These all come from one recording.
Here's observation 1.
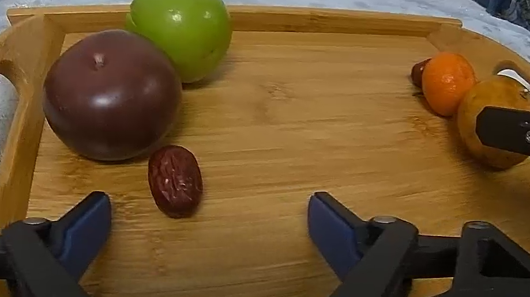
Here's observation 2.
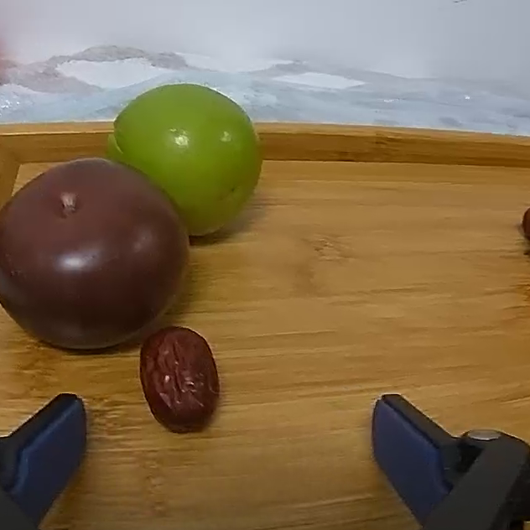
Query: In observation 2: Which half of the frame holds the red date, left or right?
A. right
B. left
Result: B. left
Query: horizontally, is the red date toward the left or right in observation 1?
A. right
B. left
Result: B. left
